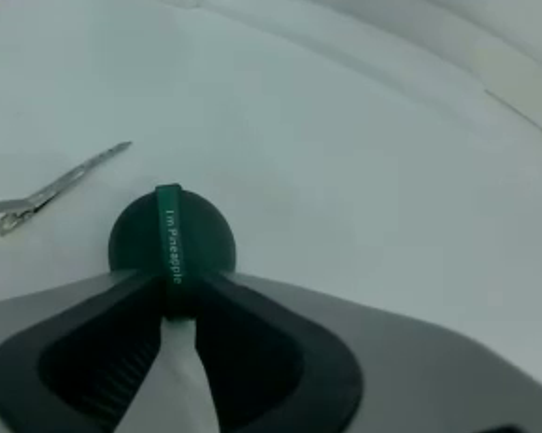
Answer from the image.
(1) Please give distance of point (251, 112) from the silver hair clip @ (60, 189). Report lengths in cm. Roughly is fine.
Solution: 14 cm
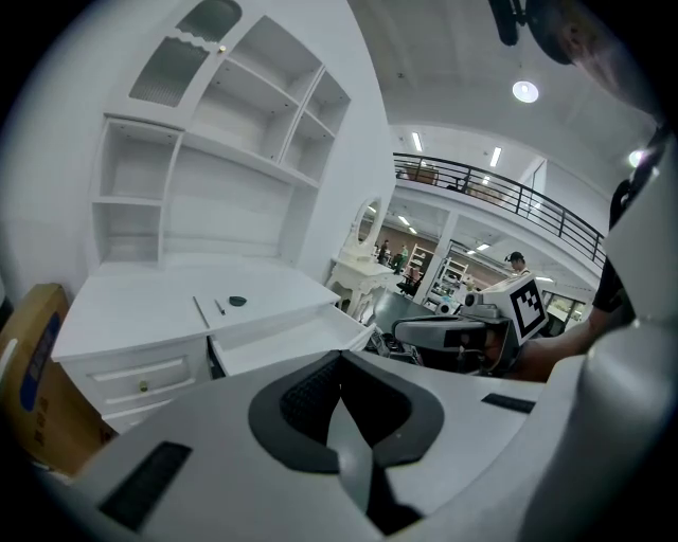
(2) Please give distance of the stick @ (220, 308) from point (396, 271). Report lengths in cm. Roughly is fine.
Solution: 519 cm
